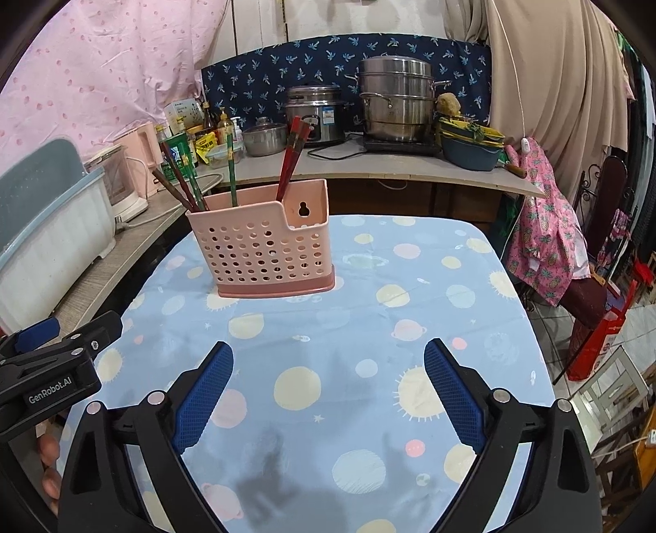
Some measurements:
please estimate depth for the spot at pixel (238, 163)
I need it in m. Close to 0.868 metres.
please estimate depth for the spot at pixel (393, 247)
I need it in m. Close to 0.434 metres.
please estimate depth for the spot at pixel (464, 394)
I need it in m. Close to 0.071 metres.
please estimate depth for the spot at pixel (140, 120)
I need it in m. Close to 0.640 metres.
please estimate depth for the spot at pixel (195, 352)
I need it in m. Close to 0.295 metres.
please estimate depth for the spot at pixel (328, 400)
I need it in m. Close to 0.243 metres.
